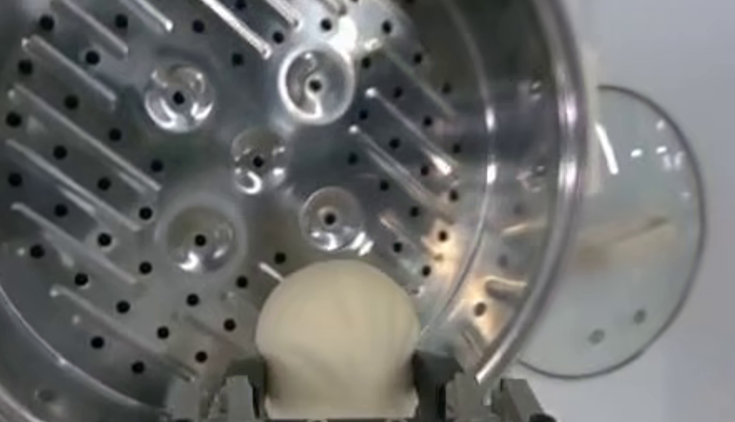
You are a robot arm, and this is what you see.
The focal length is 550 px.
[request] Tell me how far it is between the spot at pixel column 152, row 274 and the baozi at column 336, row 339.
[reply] 4.4 inches.
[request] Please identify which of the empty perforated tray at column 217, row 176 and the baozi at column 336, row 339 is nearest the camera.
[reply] The baozi.
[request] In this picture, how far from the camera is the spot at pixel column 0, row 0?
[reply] 9.2 inches.
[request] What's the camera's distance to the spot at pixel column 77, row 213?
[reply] 10.1 inches.
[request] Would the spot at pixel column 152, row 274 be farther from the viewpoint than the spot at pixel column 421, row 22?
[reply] No.
